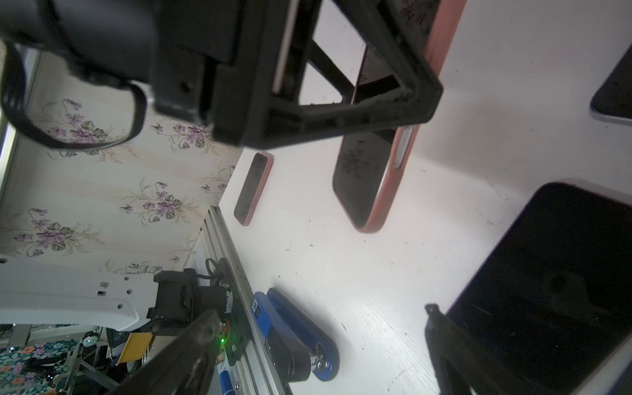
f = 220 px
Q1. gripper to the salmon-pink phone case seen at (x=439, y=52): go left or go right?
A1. right

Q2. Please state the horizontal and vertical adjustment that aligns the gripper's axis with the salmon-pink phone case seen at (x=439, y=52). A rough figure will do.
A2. right 0.05 m, up 0.10 m

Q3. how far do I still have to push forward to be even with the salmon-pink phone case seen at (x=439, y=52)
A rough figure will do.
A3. approx. 0.05 m

